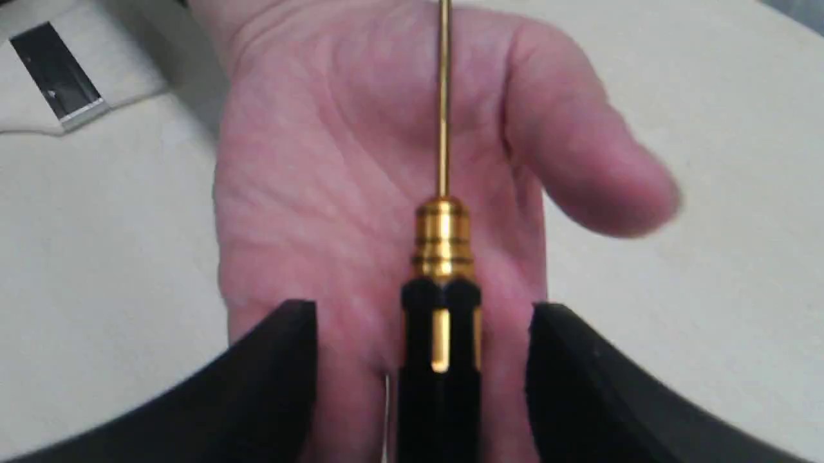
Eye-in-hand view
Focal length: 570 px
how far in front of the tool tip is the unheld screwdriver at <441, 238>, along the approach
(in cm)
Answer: 0.7 cm
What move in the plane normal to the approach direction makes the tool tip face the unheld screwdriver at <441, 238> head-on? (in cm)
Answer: 0.4 cm to the right; 2.1 cm up
